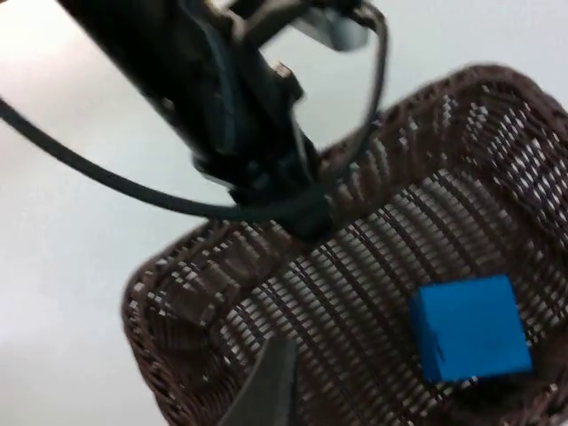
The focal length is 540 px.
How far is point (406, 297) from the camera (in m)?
0.43
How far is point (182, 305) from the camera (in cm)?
38.6
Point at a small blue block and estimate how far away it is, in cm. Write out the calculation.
Position in the image: (466, 321)
Edge pixels: (462, 281), (477, 376)
Size in pixels = √((477 − 462)² + (376 − 281)²) = 96 px
Actual size ≈ 5.9 cm
Depth = focal length × actual size ÷ size in pixels = 540 × 5.9 ÷ 96 = 33.2 cm
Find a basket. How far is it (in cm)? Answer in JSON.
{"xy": [456, 194], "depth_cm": 45.5}
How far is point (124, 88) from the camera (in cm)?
55.6
